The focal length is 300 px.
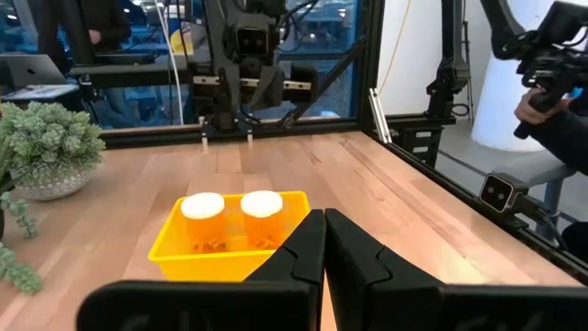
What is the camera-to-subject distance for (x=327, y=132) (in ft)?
2.587

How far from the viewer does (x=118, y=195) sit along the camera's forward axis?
1.562 ft

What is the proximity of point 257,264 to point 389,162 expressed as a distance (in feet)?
1.378

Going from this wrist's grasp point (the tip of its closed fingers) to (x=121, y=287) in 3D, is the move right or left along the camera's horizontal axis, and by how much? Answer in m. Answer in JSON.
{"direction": "left", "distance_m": 0.031}

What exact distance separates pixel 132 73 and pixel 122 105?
279 mm

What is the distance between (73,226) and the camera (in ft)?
1.296

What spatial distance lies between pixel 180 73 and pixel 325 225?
3.516 ft

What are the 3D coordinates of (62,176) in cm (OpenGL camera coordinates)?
(-34.7, -1.1, -43.7)

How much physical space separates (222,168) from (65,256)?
283mm

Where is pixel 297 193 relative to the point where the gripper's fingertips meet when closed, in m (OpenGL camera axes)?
(-0.010, -0.011, -0.247)

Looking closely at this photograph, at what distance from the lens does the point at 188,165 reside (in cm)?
59.3

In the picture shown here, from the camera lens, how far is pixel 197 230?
12.35 inches

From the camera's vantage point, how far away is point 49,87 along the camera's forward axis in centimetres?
169.2

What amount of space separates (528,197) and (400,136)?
0.441 metres

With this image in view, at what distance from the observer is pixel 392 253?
7.0cm

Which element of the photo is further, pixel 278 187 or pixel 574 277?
pixel 278 187

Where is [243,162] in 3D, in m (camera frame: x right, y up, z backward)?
(-0.107, 0.012, -0.604)

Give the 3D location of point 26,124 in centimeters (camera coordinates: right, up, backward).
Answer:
(-36.9, 6.0, -40.2)

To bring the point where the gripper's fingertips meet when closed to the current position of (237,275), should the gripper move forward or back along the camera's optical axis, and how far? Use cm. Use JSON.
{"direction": "forward", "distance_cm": 15.6}

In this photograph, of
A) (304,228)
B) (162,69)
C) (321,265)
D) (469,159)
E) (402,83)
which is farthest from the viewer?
(402,83)

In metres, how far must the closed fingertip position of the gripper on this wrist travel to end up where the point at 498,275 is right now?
0.302

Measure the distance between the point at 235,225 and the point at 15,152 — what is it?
316mm

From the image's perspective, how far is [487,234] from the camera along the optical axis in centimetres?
38.0

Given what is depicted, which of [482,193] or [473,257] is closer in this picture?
[473,257]

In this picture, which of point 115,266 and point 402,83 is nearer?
point 115,266

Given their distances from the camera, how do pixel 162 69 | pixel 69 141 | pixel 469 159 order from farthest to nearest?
pixel 469 159, pixel 162 69, pixel 69 141

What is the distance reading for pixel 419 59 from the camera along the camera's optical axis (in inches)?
105.94
